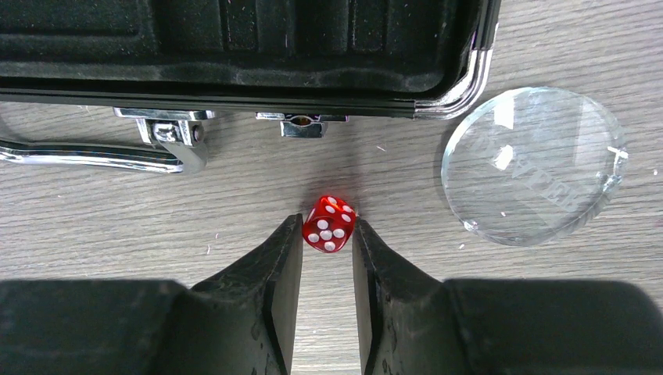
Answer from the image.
Query: Given the spot at <385, 98> and the spot at <573, 99>, return the one closer to the camera.
Result: the spot at <385, 98>
Query: Camera-wise, the spot at <514, 268> or the spot at <186, 41>, which is closer?
Result: the spot at <186, 41>
Query: Give the depth of the spot at <321, 237> relative to the camera.
Result: 143 millimetres
Query: please estimate depth for the spot at <141, 165>
Result: 146 millimetres
Query: The spot at <573, 99> is how far from the spot at <141, 165>?
Result: 172 millimetres
Query: Depth estimate for the spot at <272, 349>, please.
Result: 75 millimetres
